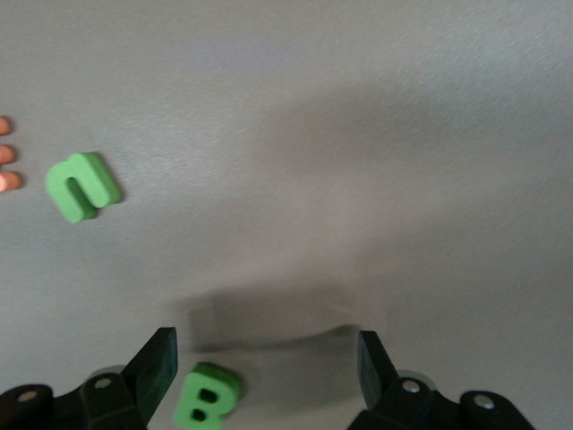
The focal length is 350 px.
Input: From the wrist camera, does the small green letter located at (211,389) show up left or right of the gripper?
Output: left
